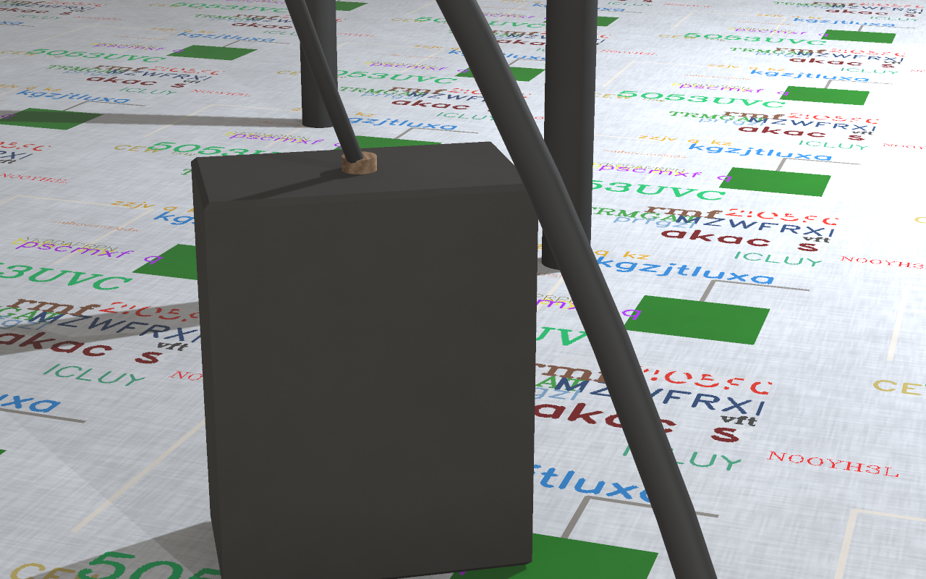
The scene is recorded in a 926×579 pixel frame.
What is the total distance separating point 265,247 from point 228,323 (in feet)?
0.09

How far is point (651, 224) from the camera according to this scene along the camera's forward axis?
101.1cm

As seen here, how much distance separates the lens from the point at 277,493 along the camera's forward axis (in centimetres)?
56.9

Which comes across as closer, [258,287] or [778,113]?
[258,287]

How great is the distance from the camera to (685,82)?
1407 mm

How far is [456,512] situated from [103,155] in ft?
2.15

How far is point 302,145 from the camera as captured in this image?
119.6 cm

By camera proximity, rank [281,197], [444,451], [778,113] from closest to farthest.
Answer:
1. [281,197]
2. [444,451]
3. [778,113]

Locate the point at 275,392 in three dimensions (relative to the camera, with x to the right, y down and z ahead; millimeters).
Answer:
(-64, 35, 557)

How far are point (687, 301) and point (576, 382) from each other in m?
0.13

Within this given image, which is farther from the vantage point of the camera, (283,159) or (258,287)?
(283,159)

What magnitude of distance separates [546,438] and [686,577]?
0.47 m

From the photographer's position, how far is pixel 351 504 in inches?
22.71

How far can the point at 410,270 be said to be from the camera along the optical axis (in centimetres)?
55.3

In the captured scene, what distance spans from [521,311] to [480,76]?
1.024ft

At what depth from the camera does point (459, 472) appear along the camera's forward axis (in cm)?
58.2

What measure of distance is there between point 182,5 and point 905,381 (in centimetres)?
118.5

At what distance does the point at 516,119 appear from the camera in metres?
0.26

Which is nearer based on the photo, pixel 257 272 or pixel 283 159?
pixel 257 272

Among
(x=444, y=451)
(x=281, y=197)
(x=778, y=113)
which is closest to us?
(x=281, y=197)

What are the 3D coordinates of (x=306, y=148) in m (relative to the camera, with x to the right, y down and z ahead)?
(-0.114, -0.103, 1.188)

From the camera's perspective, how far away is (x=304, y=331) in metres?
0.55

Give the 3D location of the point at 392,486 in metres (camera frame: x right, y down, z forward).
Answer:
(-0.025, 0.070, 0.578)
